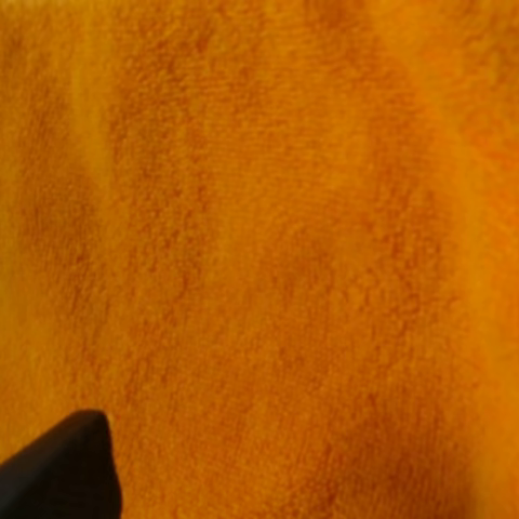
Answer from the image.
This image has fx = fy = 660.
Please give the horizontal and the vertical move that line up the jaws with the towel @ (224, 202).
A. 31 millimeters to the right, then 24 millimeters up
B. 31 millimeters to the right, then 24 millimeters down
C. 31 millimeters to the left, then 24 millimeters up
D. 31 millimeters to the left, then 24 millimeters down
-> C. 31 millimeters to the left, then 24 millimeters up
